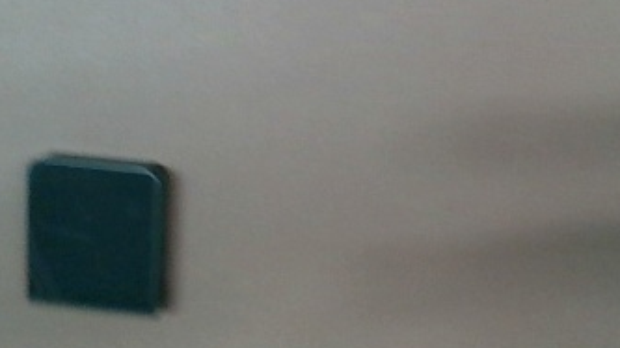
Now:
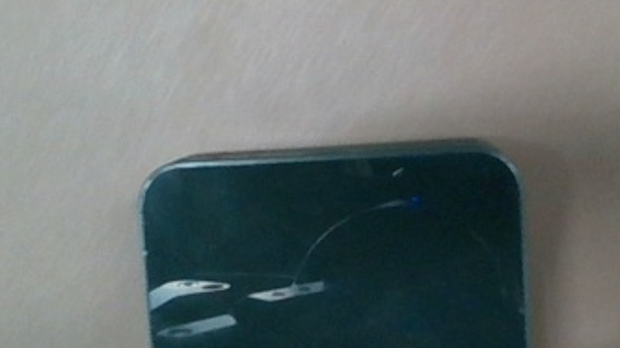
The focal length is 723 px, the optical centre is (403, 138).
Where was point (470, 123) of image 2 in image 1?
[175, 139]
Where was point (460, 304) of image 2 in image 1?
[151, 207]
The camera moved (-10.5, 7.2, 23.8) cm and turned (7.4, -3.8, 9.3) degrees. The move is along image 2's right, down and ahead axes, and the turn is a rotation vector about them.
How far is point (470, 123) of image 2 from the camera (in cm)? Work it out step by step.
In image 1: (175, 139)
Lens distortion: small
Corrected for the turn = (175, 139) rotated by (-7.4, 3.8, -9.3) degrees = (235, 265)
Disparity in x = 235 - 470 = -235 px
Pixels from centre = 235 - 403 = -168 px
Depth = (focal length × move right - pixels from centre × move ahead) / disparity = (723 × (-10.5) - (-168) × 23.8) / (-235) = (-7591.5 - (-3998.4)) / (-235) = -3593.1 / (-235) = 15.3 cm
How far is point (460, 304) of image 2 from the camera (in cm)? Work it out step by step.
In image 1: (151, 207)
Lens distortion: small
Corrected for the turn = (151, 207) rotated by (-7.4, 3.8, -9.3) degrees = (220, 337)
Disparity in x = 220 - 460 = -240 px
Pixels from centre = 220 - 403 = -183 px
Depth = (focal length × move right - pixels from centre × move ahead) / disparity = (723 × (-10.5) - (-183) × 23.8) / (-240) = (-7591.5 - (-4355.4)) / (-240) = -3236.1 / (-240) = 13.5 cm
